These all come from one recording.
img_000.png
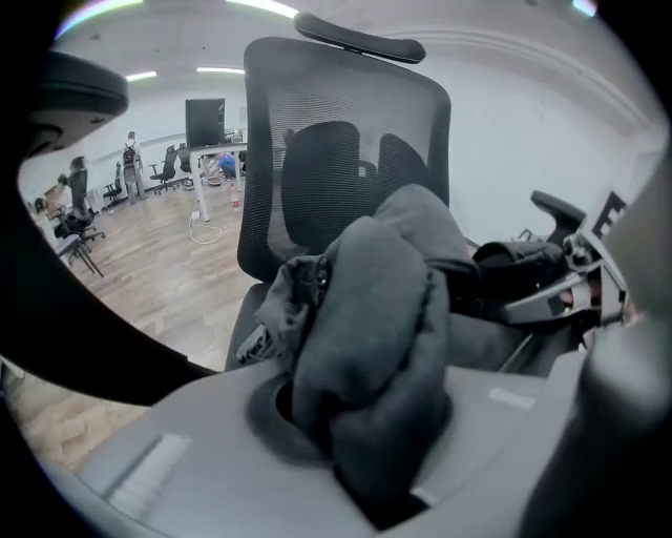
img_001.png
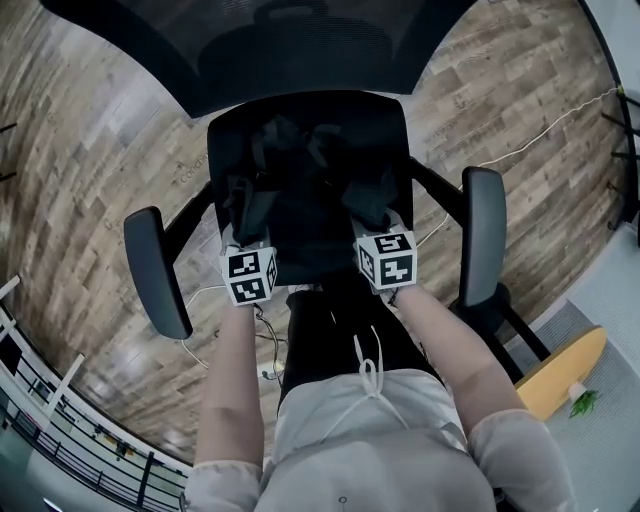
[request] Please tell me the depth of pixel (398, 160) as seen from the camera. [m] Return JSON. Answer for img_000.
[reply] {"estimate_m": 0.279}
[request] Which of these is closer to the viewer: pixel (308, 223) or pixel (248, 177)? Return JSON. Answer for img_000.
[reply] {"estimate": "pixel (248, 177)"}
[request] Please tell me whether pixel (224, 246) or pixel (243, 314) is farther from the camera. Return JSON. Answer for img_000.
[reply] {"estimate": "pixel (224, 246)"}
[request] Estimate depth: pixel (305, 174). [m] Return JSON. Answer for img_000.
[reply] {"estimate_m": 0.241}
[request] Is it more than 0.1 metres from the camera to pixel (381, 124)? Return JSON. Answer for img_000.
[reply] {"estimate": true}
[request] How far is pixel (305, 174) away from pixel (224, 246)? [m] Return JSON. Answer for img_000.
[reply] {"estimate_m": 1.181}
